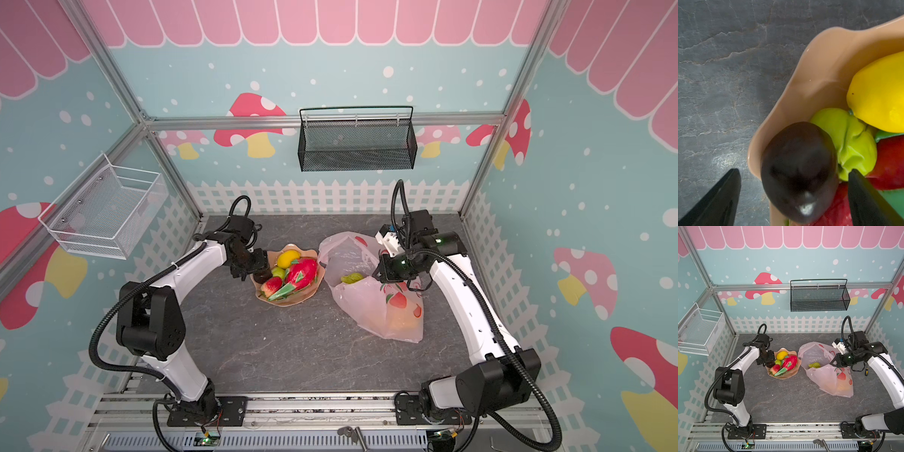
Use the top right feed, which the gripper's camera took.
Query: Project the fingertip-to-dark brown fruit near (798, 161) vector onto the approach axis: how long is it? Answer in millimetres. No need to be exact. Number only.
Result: 9
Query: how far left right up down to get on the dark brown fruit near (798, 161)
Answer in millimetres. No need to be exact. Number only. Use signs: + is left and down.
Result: -5, -5
